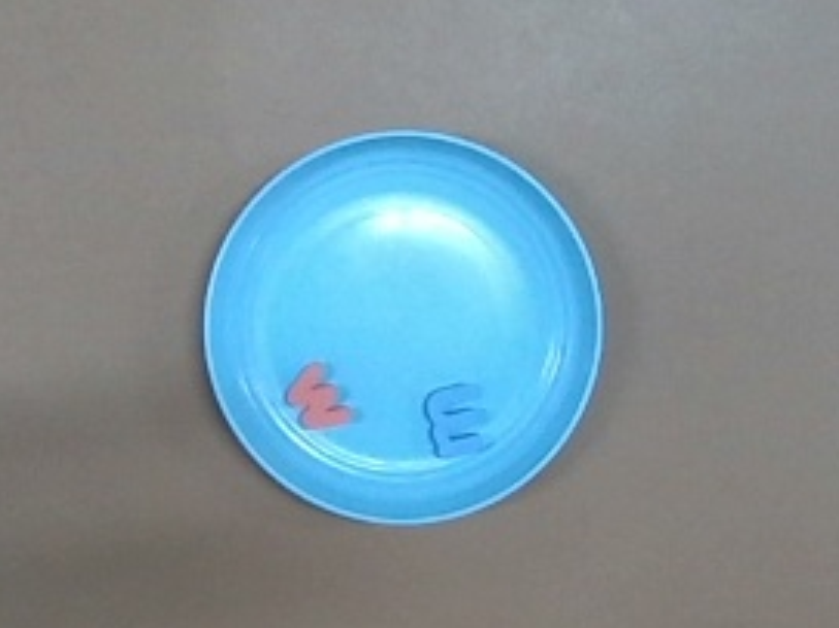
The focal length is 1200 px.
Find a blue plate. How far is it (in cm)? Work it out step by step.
Position in the image: (407, 298)
Edges: (205, 329), (602, 329)
Span in the image = 602 - 205 = 397 px
Real span ≈ 19.8 cm
Depth = focal length × real span / span in the image = 1200 × 19.8 / 397 = 59.8 cm
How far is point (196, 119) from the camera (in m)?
0.606
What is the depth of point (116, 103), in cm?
60.5
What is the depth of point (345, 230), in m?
0.607
